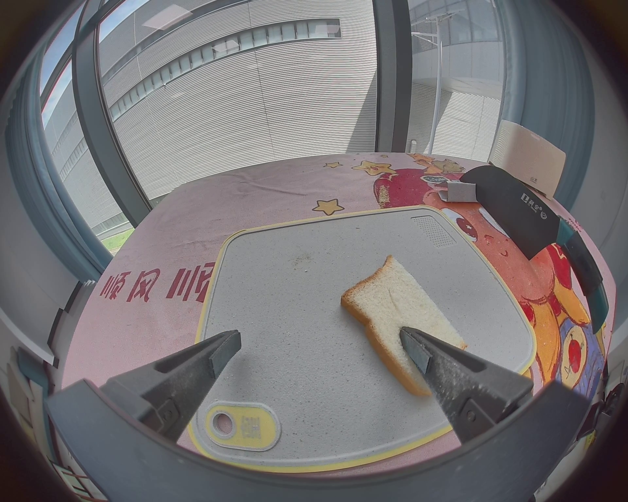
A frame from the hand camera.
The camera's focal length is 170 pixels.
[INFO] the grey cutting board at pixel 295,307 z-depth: 5 inches
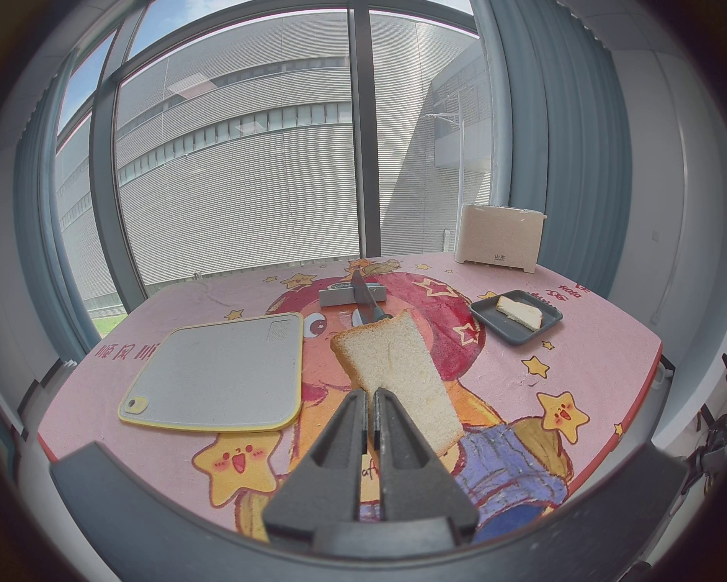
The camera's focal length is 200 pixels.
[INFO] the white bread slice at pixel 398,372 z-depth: 4 inches
